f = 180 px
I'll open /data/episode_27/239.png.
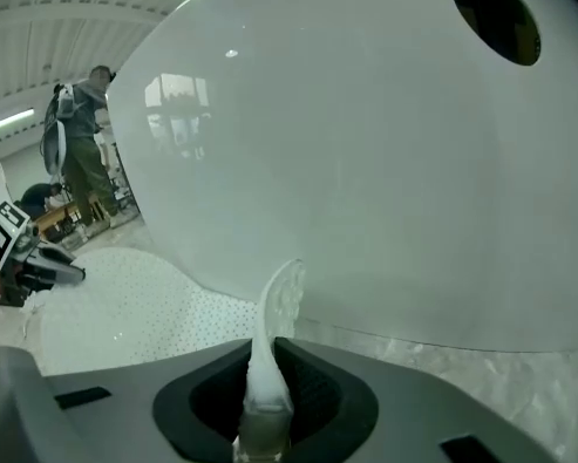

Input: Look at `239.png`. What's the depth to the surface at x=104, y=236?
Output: 43.5 inches
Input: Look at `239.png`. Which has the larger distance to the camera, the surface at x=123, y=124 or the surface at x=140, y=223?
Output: the surface at x=140, y=223
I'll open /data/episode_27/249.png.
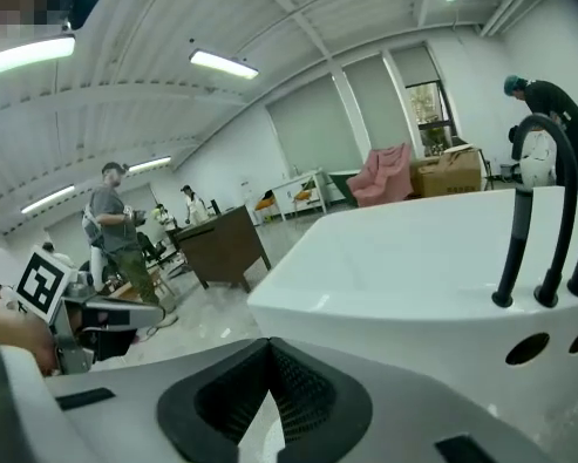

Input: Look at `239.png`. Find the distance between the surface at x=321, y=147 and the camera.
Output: 7.8 inches
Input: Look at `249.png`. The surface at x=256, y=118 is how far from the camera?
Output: 148.8 inches
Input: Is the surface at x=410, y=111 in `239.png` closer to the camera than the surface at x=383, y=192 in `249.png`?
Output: yep
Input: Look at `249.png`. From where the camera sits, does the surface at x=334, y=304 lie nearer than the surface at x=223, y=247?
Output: yep
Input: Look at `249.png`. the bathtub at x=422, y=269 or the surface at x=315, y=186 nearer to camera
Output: the bathtub at x=422, y=269
